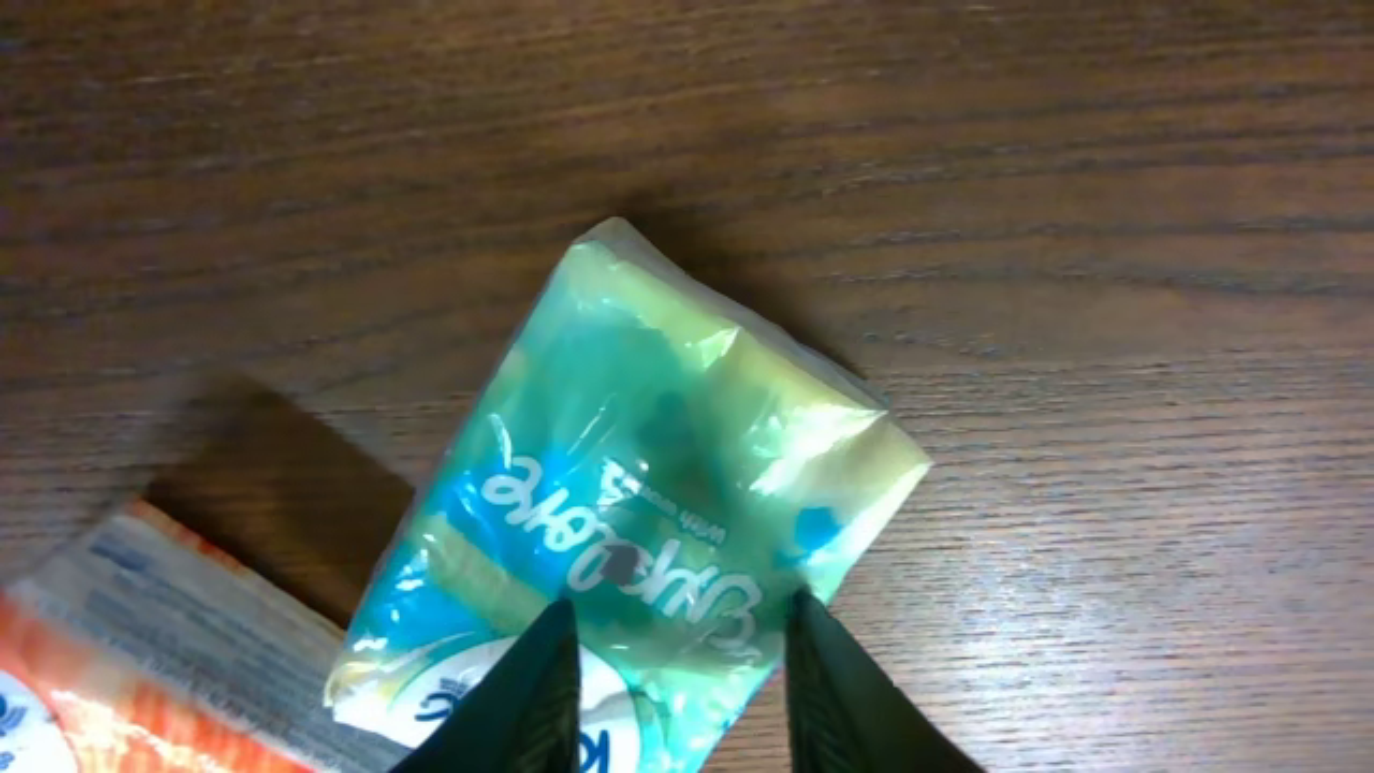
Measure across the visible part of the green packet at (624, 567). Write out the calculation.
Physical span ≈ 5.1 cm
Endpoints: (448, 449), (777, 669)
Span in the image = sqrt((777 - 448)^2 + (669 - 449)^2) = 396 px
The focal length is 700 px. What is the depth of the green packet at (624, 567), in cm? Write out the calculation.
Distance = focal length * physical span / span in the image = 700 * 5.1 / 396 = 9.0 cm
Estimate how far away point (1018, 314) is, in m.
0.109
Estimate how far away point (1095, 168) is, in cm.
10.3
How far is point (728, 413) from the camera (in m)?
0.081
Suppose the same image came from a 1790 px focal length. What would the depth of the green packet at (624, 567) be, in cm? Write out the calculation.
Distance = focal length * physical span / span in the image = 1790 * 5.1 / 396 = 23.1 cm
